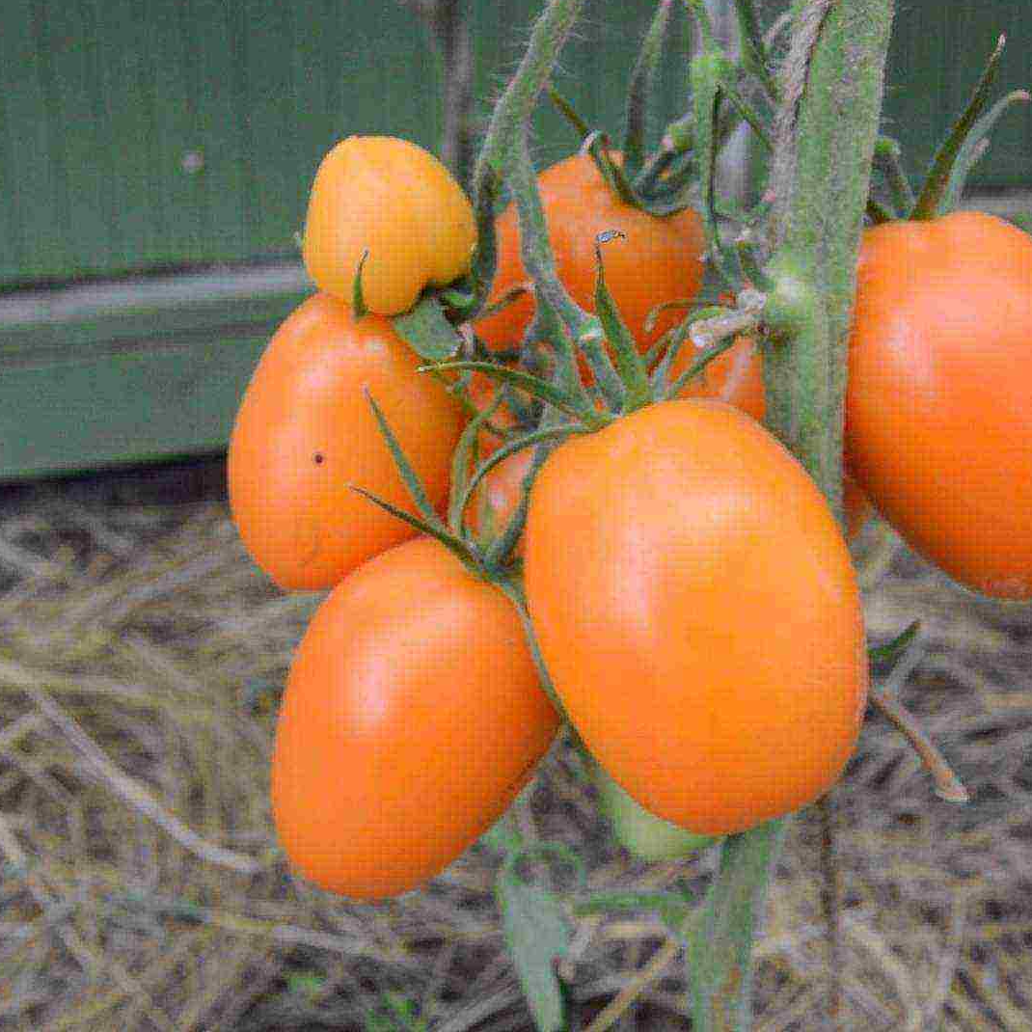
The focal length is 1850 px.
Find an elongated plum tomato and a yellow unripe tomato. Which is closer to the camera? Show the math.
Elongated plum tomato: pixel (698, 615), depth ≈ 30.5 cm
Yellow unripe tomato: pixel (385, 223), depth ≈ 33.8 cm
Compare the depths: 30.5 < 33.8
Closer to the camera: elongated plum tomato
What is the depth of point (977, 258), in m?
0.33
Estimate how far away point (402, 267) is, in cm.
34.2
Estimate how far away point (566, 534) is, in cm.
31.4
